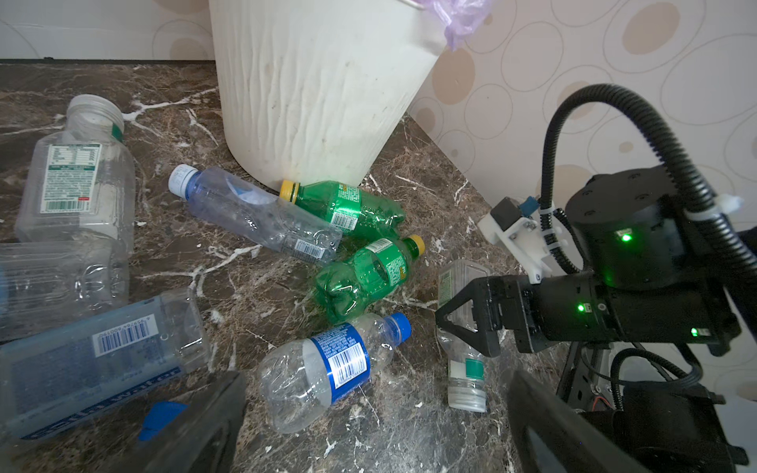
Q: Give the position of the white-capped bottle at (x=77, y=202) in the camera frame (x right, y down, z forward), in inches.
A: (-9.1, -1.0, 8.0)
